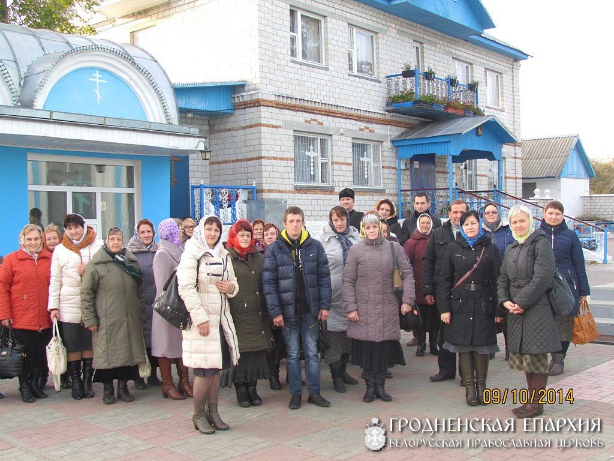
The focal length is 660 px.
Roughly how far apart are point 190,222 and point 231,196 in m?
6.19

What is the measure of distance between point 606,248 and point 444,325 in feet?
54.5

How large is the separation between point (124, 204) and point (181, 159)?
352cm

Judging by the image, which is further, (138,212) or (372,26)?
(372,26)

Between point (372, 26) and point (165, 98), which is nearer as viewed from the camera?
point (165, 98)

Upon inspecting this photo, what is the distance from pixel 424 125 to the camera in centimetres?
1925

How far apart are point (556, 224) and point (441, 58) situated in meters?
13.9

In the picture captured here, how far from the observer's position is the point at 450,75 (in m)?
20.5

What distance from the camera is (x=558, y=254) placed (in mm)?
7445

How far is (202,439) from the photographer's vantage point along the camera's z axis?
17.9 feet

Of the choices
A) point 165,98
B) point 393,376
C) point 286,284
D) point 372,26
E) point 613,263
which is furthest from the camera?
point 613,263

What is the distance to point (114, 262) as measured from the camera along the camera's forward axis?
22.0 feet

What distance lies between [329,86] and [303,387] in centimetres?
1111

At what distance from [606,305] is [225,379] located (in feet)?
20.5

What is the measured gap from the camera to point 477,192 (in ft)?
69.6

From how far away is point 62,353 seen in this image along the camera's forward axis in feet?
22.0

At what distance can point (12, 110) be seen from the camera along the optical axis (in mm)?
9188

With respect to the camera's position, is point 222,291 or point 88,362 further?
point 88,362

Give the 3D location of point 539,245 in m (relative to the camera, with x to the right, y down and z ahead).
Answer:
(2.06, 0.14, 5.84)

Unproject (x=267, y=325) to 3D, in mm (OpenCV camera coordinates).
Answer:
(-387, 936, 6492)

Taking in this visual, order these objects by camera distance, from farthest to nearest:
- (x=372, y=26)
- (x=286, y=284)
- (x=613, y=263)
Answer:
(x=613, y=263) → (x=372, y=26) → (x=286, y=284)

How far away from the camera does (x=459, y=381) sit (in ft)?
23.8

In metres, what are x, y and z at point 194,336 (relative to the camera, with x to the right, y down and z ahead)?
(-0.94, 0.89, 5.52)
